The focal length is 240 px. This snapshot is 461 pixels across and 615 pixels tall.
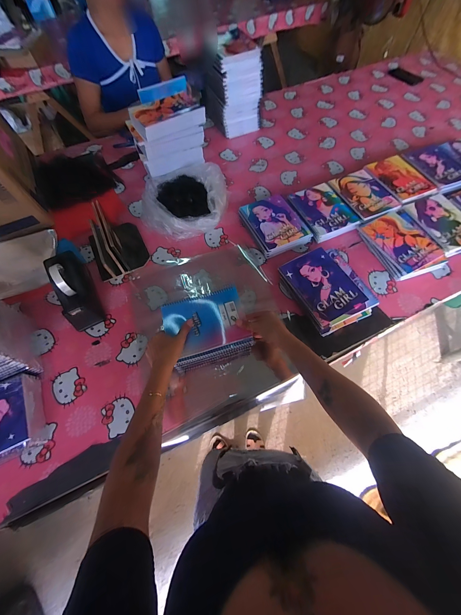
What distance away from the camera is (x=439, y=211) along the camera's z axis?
30.47 inches

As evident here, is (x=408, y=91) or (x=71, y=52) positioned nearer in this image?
(x=71, y=52)

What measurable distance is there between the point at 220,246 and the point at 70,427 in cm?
62.0

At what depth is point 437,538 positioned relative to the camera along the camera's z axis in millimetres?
249

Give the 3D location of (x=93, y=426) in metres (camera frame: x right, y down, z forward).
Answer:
(-0.314, 0.273, 0.553)

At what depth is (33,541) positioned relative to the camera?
3.739 ft

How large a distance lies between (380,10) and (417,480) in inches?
100.63

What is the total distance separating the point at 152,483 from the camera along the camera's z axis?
0.373 m

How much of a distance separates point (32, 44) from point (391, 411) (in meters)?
3.070

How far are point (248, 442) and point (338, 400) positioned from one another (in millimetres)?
1033

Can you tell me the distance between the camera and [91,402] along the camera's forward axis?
0.574 metres

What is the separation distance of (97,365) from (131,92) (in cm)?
118.5

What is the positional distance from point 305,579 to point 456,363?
1.938 metres

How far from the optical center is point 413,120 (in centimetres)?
107.9

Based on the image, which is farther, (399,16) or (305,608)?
(399,16)

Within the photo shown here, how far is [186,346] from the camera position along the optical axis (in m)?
0.558

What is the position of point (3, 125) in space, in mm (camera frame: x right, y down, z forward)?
(-770, -616, 815)

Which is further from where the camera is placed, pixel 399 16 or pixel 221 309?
pixel 399 16

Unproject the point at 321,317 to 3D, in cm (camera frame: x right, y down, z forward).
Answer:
(22.6, 2.6, 59.6)

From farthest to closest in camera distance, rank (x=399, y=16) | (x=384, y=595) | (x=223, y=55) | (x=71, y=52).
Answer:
(x=399, y=16) → (x=71, y=52) → (x=223, y=55) → (x=384, y=595)

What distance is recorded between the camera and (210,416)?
59.5cm

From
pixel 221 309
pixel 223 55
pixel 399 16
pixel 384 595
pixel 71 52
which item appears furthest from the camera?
pixel 399 16

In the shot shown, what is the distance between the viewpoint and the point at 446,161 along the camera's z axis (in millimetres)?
887
